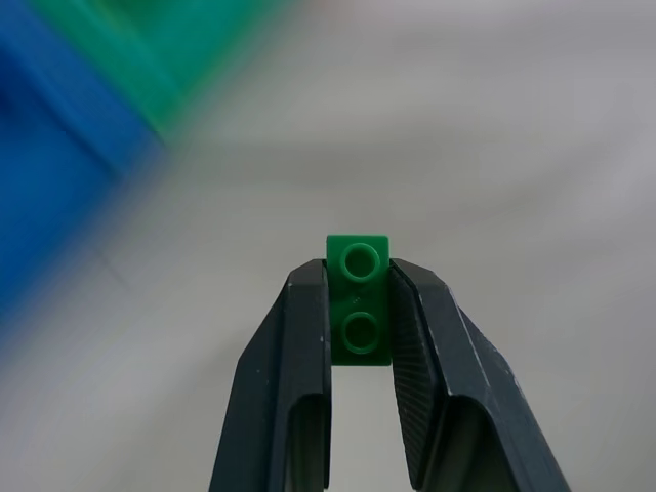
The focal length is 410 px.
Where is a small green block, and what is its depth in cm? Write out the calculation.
Location: (359, 300)
Endpoints: (357, 235), (359, 365)
Apparent size = √((359 − 357)² + (365 − 235)²) = 130 px
True size ≈ 2.9 cm
Distance = focal length × true size / apparent size = 410 × 2.9 / 130 = 9.1 cm
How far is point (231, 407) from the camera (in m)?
0.060
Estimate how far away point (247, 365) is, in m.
0.065
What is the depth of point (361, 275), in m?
0.091
